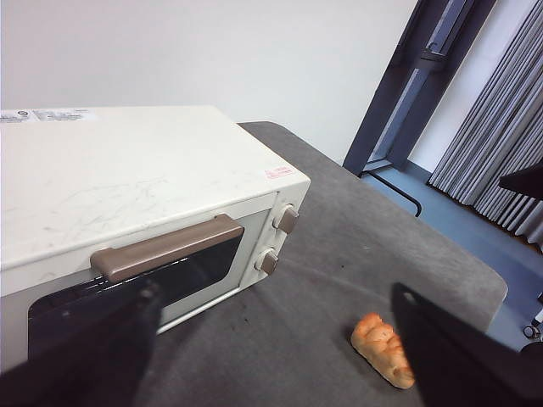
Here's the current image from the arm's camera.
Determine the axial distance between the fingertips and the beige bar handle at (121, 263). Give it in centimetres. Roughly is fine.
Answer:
about 15 centimetres
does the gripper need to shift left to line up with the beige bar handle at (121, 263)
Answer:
yes
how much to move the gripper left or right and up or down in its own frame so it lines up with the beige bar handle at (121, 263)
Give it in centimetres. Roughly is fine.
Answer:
left: 12 centimetres and down: 7 centimetres
